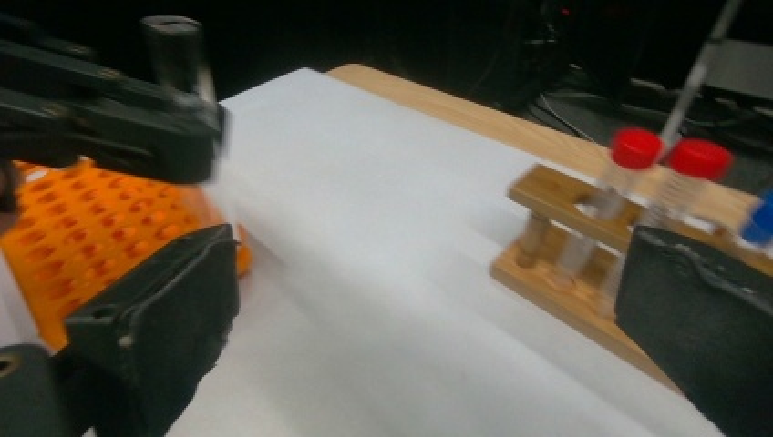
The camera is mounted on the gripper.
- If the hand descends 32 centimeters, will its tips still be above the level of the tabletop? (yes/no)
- no
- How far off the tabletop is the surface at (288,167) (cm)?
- about 0.0 centimeters
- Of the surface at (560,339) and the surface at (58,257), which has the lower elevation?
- the surface at (560,339)
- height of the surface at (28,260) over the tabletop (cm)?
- about 4.8 centimeters
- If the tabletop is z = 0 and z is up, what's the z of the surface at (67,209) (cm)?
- about 4.7 centimeters
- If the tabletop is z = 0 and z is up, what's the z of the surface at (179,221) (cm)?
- about 4.8 centimeters
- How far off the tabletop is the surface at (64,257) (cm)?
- about 4.8 centimeters
